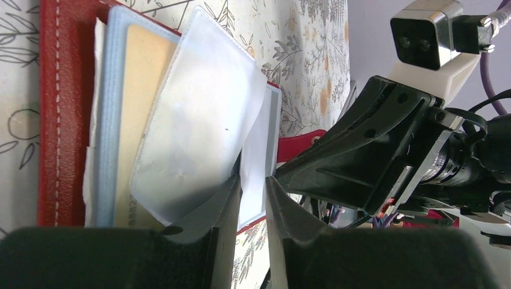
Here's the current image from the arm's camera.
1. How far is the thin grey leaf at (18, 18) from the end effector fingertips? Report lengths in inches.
4.5 inches.
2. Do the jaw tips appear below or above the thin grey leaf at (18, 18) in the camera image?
Below.
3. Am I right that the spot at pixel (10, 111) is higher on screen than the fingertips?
Yes.
